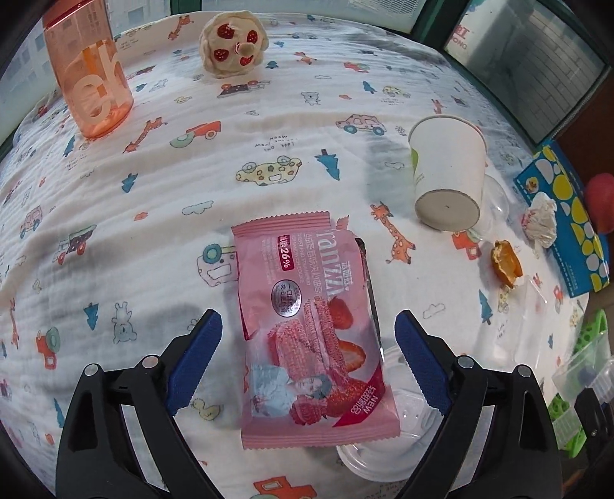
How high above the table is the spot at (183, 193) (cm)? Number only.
0.0
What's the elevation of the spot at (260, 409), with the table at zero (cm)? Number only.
2.1
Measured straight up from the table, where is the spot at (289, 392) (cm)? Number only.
2.3
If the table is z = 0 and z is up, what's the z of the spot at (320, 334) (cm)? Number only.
2.2
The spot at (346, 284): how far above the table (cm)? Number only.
2.9
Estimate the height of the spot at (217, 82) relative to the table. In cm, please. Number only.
0.0
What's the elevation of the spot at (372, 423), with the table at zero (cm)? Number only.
3.4
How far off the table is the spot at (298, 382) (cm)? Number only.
2.2
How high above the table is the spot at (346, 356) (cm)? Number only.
2.9
